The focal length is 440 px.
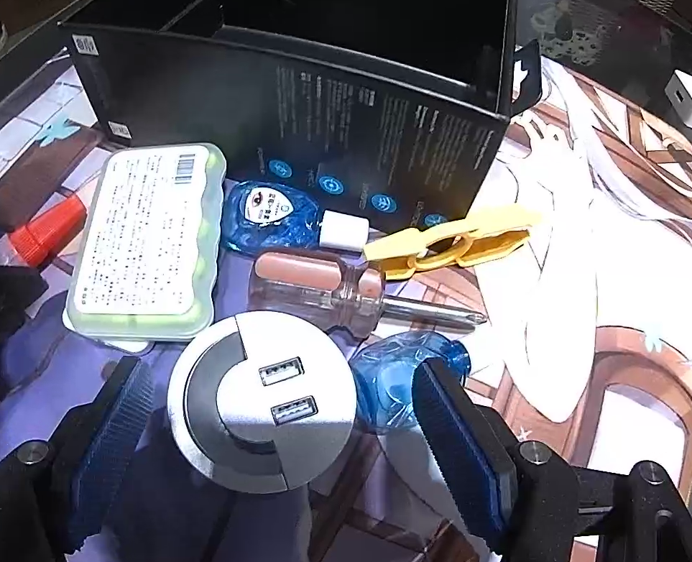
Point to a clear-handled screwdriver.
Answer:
(319, 287)

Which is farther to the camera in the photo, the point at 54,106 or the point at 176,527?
the point at 54,106

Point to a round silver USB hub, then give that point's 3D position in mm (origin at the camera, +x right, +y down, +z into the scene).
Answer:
(265, 402), at (-24, 37, 129)

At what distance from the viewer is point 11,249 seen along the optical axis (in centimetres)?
14.4

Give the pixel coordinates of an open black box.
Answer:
[319,100]

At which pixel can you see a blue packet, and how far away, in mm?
[269, 215], 160 mm

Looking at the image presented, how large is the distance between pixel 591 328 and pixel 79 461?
18.7cm

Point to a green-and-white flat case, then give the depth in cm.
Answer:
(154, 241), 14.2 cm

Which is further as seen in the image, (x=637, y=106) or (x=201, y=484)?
(x=637, y=106)

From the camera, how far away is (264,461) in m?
0.121

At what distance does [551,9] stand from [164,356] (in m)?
0.407

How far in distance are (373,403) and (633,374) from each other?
12.2 cm

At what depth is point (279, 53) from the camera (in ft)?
0.395

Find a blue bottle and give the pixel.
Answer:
(394, 377)

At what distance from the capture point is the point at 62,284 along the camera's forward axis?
15.7cm

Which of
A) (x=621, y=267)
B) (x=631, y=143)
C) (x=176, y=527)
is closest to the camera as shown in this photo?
(x=176, y=527)

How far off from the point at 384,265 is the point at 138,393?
9.9cm

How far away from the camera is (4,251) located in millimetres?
143

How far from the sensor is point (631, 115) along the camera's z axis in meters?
0.244

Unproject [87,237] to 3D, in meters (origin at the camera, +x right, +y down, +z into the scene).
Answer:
(-0.097, -0.016, 0.145)

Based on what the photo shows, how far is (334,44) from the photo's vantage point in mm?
234

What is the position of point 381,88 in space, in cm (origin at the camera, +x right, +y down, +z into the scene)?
(1.2, -5.6, 12.0)

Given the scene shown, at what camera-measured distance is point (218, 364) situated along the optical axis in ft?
0.439
